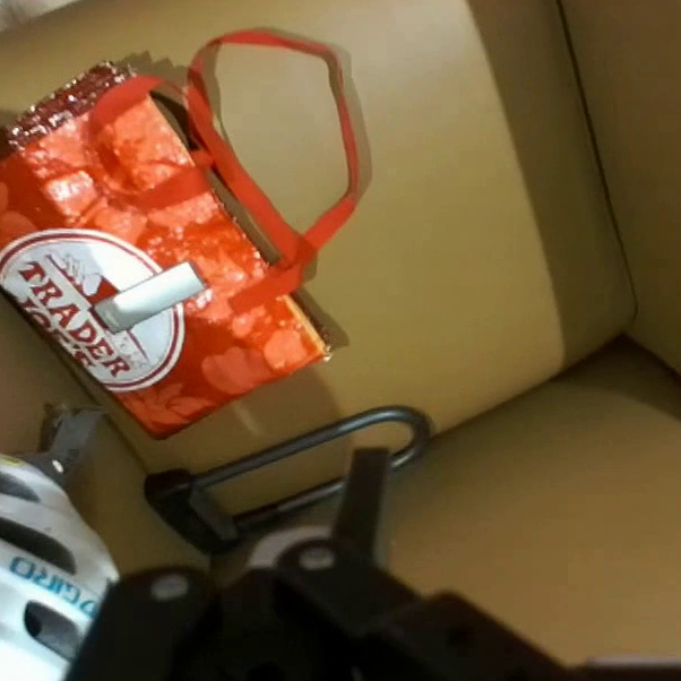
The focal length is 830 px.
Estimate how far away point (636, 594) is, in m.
0.703
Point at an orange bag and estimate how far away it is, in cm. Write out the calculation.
Pixel: (79, 209)
Edges: (34, 321), (351, 123)
Span in the image = √((351 - 34)² + (321 - 123)²) = 374 px
Real span ≈ 31.7 cm
Distance from the camera = focal length · real span / span in the image = 830 · 31.7 / 374 = 70.4 cm
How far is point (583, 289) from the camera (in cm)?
86.8
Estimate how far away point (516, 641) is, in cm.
9.1
